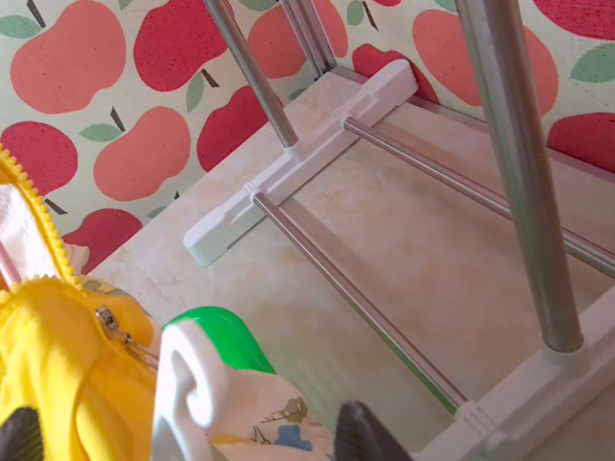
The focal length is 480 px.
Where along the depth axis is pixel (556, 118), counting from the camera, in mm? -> 576 mm.
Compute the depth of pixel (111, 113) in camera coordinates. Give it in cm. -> Depth: 71.4 cm.
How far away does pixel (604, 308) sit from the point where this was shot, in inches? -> The camera is 16.4 in from pixel (604, 308).
